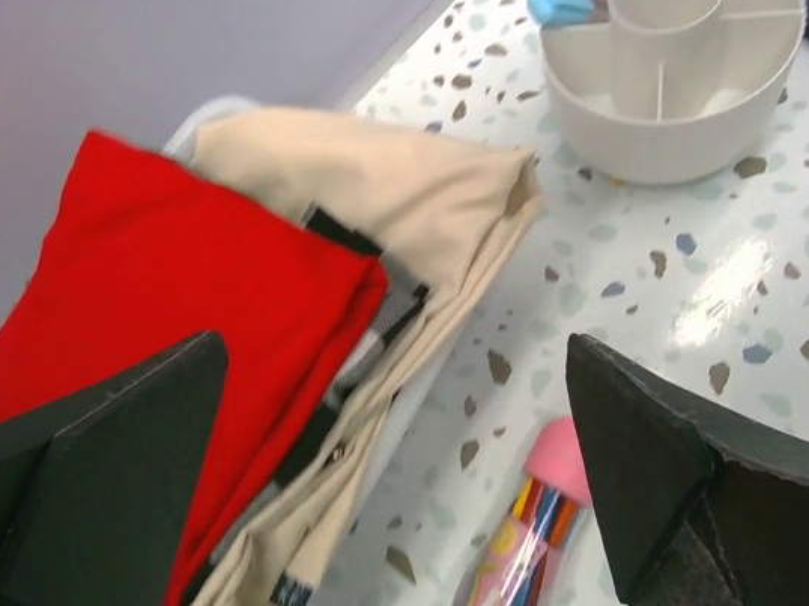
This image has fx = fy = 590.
Q1. How far am I from the white round organiser @ [665, 90], measured at the fingertips?
A. 9 cm
B. 16 cm
C. 28 cm
D. 5 cm
A1. C.

Q2. In this wrist-cam shot, is the cloth @ [157, 256] on the left or the right side of the fingers?
A. right
B. left
A2. B.

Q3. Would the gripper still be short of the cloth @ [157, 256] after advancing 20 cm in the direction it points?
A. Yes
B. No
A3. B.

